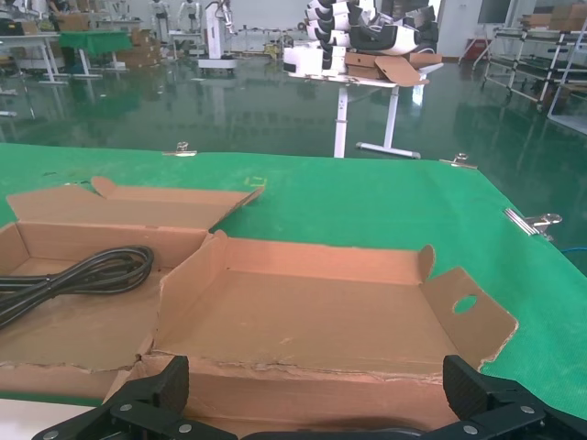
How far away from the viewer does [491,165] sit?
7.706 ft

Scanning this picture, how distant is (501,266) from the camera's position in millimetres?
432

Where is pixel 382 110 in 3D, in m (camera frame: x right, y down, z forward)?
(0.801, -1.016, 3.276)

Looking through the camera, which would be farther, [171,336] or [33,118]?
[33,118]

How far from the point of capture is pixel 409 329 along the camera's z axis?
31.4 centimetres

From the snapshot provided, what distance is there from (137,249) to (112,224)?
51 mm

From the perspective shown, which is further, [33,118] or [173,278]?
[33,118]

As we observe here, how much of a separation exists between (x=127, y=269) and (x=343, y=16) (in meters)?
1.521

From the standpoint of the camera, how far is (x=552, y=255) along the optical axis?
1.486ft

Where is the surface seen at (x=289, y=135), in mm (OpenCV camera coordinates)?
(-45, -667, 2776)

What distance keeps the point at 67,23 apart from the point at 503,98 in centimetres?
513.7

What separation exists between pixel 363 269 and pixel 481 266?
148 mm

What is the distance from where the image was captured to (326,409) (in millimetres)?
250

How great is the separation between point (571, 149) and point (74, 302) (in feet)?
10.755

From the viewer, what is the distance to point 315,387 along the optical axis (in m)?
0.246

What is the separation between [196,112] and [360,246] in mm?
3161

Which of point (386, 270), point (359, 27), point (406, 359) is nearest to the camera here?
point (406, 359)

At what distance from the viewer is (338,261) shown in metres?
0.420

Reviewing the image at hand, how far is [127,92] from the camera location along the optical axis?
3.906 m

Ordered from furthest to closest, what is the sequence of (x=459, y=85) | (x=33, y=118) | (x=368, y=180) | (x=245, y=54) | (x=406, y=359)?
(x=245, y=54) → (x=459, y=85) → (x=33, y=118) → (x=368, y=180) → (x=406, y=359)

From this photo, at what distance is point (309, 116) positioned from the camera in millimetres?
3201

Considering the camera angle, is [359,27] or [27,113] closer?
[359,27]

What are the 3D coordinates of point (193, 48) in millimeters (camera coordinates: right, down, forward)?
(-1469, -2521, 5183)
